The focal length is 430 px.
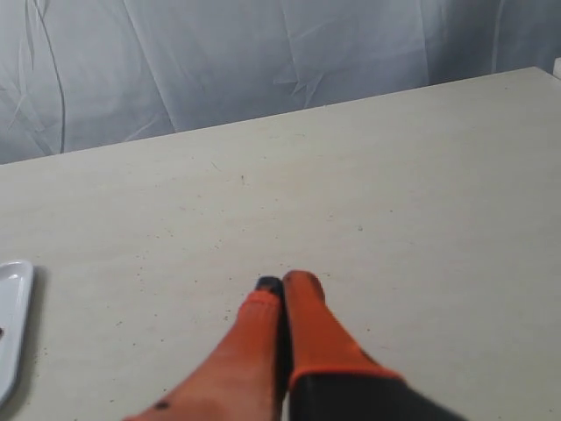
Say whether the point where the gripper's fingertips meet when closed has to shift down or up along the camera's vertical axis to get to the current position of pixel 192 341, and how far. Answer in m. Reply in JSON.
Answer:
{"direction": "down", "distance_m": 0.082}

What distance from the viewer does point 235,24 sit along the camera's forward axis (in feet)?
2.308

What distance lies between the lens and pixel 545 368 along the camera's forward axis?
26.8cm

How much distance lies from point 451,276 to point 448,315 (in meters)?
0.038

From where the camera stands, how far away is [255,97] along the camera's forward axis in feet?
2.530

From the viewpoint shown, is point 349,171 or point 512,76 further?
point 512,76

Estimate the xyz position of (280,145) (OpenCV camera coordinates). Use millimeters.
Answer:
(1, -63, 581)

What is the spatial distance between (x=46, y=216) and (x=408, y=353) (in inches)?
18.08

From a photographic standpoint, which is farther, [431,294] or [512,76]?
[512,76]

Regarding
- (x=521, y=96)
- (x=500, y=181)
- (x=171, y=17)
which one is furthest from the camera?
(x=171, y=17)

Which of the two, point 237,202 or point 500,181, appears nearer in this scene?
point 500,181

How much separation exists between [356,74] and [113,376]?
58.9cm

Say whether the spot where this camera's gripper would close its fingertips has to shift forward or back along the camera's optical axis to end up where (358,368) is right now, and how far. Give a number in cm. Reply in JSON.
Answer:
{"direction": "back", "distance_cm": 4.7}

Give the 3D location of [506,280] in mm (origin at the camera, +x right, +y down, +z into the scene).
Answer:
(171, 66, 330)

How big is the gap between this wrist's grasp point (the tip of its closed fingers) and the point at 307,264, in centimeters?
26.6

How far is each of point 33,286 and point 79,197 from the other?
0.161 m

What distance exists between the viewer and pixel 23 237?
513 millimetres

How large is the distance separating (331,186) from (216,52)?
37.9 centimetres

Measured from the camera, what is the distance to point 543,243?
35.3 centimetres

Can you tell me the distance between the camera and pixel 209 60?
2.421 feet

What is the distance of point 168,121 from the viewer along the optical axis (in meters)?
0.806

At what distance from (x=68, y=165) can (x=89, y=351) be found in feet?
1.276

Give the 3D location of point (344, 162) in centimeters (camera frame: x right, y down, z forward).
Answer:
(7.7, -3.5, 51.2)

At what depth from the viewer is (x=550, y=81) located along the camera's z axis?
1.908 ft

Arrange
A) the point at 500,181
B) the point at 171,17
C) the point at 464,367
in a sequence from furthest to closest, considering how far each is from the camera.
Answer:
the point at 171,17
the point at 500,181
the point at 464,367

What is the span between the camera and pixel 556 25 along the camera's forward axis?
668 millimetres

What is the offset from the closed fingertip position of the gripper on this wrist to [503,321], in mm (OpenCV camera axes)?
(153, 55, 181)
